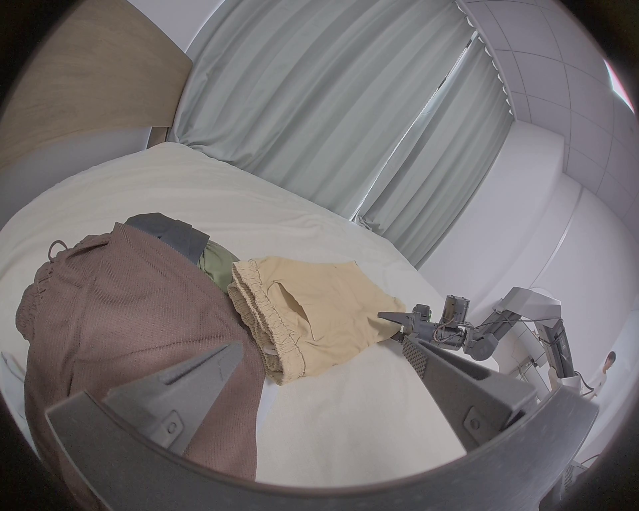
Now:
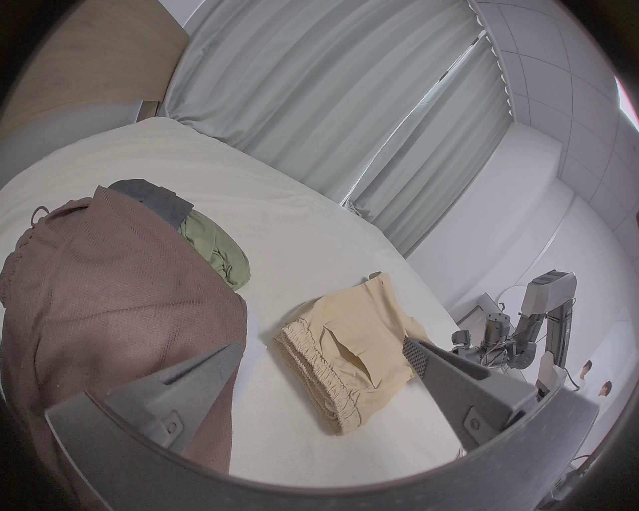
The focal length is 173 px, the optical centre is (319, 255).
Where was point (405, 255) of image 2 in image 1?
[417, 266]
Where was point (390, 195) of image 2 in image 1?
[399, 206]
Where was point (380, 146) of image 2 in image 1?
[386, 160]
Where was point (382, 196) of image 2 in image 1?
[391, 208]
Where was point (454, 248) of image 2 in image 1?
[467, 255]
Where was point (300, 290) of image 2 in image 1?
hidden
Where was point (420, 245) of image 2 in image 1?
[432, 254]
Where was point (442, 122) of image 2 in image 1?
[444, 129]
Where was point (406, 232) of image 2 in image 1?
[417, 242]
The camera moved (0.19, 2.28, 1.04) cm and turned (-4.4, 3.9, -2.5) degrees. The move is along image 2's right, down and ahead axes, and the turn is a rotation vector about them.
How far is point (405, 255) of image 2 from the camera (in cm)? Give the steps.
In image 1: (417, 266)
Lens distortion: too large to triangulate
Depth: about 218.0 cm
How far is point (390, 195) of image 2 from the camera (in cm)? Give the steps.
In image 1: (399, 206)
Lens distortion: too large to triangulate
Depth: about 149.9 cm
